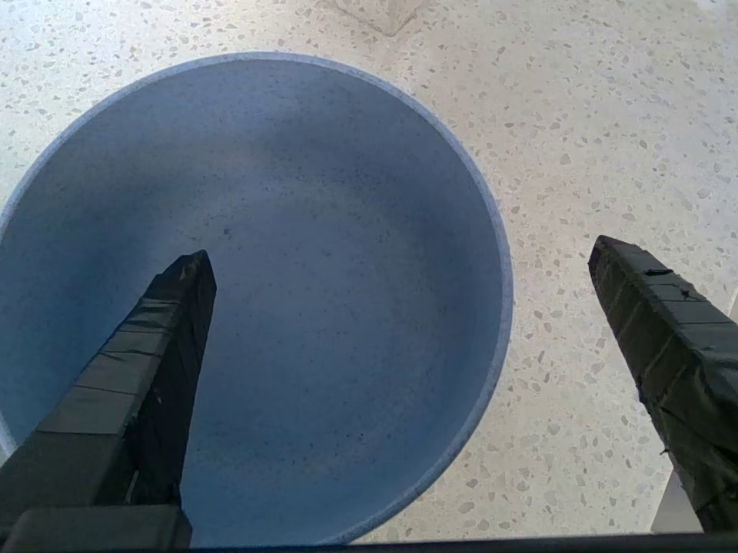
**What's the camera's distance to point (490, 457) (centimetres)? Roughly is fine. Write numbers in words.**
sixteen centimetres

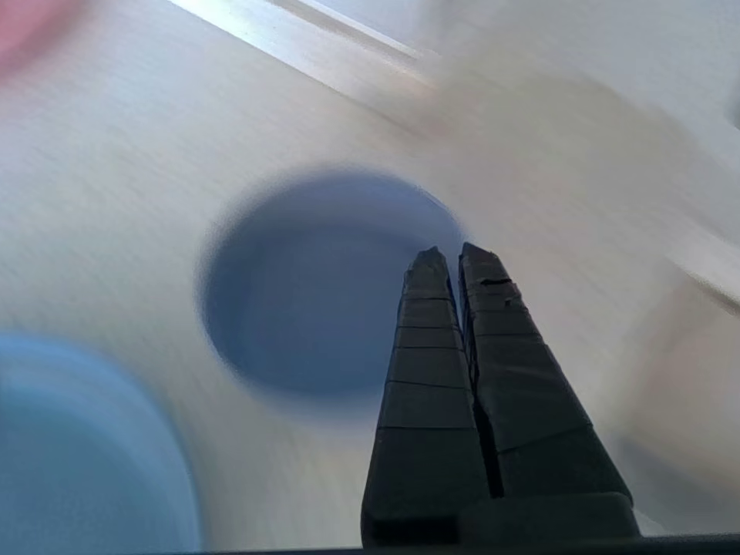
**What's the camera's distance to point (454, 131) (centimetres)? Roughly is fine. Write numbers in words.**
thirty-three centimetres

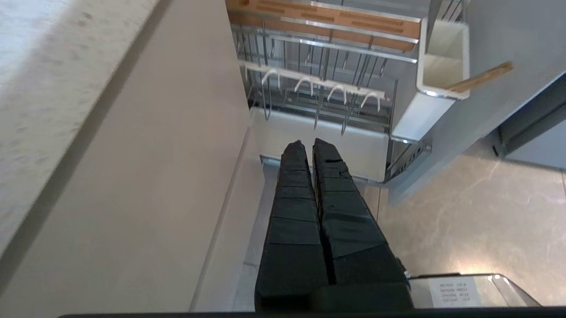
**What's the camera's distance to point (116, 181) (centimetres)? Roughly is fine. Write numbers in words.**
twenty centimetres

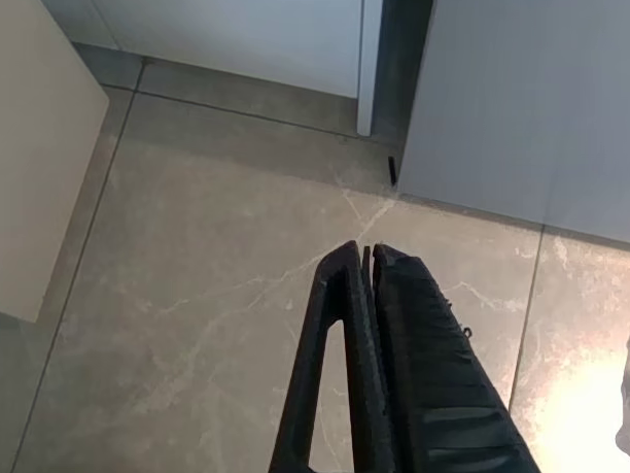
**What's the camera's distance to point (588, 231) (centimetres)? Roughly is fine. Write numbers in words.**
eighty centimetres

